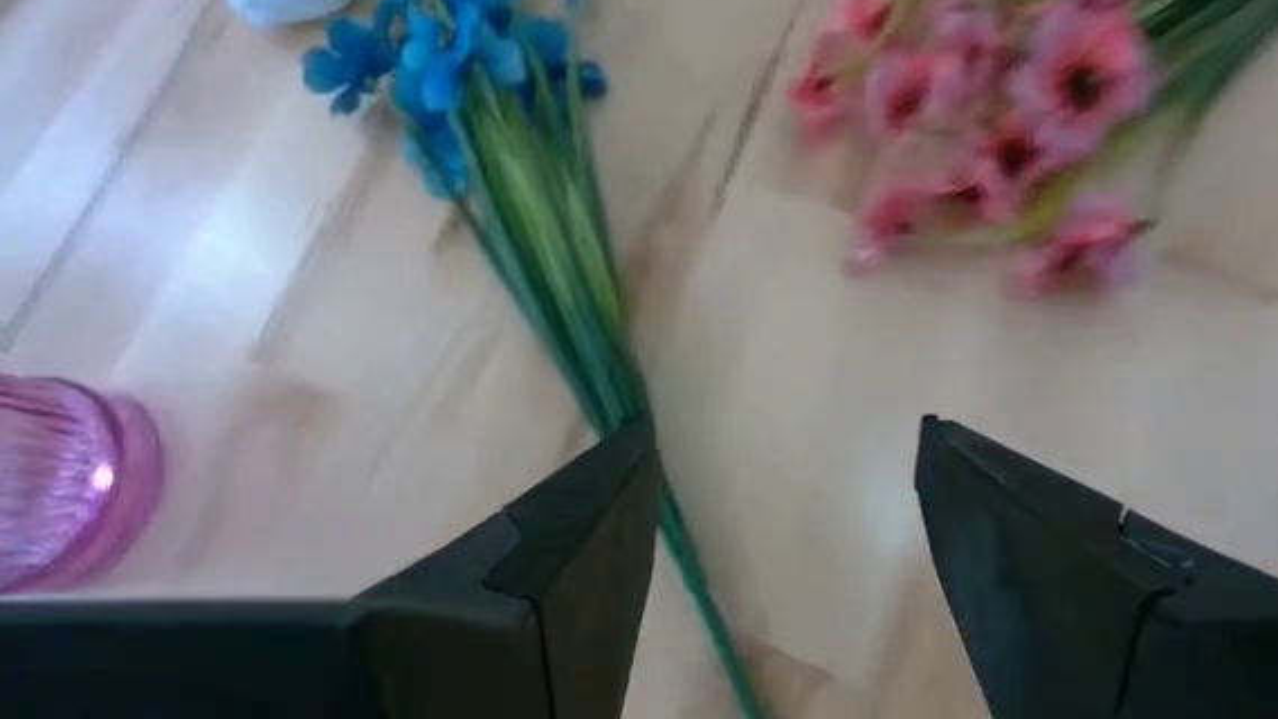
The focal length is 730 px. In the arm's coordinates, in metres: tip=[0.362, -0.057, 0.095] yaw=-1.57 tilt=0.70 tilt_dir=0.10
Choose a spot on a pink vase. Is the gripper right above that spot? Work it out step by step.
Pink vase: pixel (77, 434)
Where the gripper would land: (792, 513)
Gap right in the image ≈ -0.207 m
Gap up in the image ≈ 0.022 m
Image right, in the arm's axes = (cos(yaw), sin(yaw)) = (cos(-1.57), sin(-1.57)) = (0.001, -1.000)
Image up, in the arm's axes = (-sin(yaw), cos(yaw)) = (1.000, 0.001)
Move = gap right * image right + gap up * image up = -0.207 * (0.001, -1.000) + 0.022 * (1.000, 0.001) = (0.022, 0.207) m
Target = tip + move = (0.362, -0.057) + (0.022, 0.207) = (0.384, 0.150) m
Distance to move = sqrt(0.022^2 + 0.207^2) = 0.208 m
Lined up (within 0.02 m)? 0.208 >= 0.02, so no
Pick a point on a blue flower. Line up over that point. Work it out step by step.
Blue flower: pixel (347, 66)
Where the gripper would land: (792, 513)
Gap right in the image ≈ -0.147 m
Gap up in the image ≈ 0.148 m
Image right, in the arm's axes = (cos(yaw), sin(yaw)) = (cos(-1.57), sin(-1.57)) = (0.001, -1.000)
Image up, in the arm's axes = (-sin(yaw), cos(yaw)) = (1.000, 0.001)
Move = gap right * image right + gap up * image up = -0.147 * (0.001, -1.000) + 0.148 * (1.000, 0.001) = (0.148, 0.147) m
Target = tip + move = (0.362, -0.057) + (0.148, 0.147) = (0.510, 0.090) m
Distance to move = sqrt(0.148^2 + 0.147^2) = 0.209 m
Lined up before the move (within 0.02 m)? 0.209 >= 0.02, so no
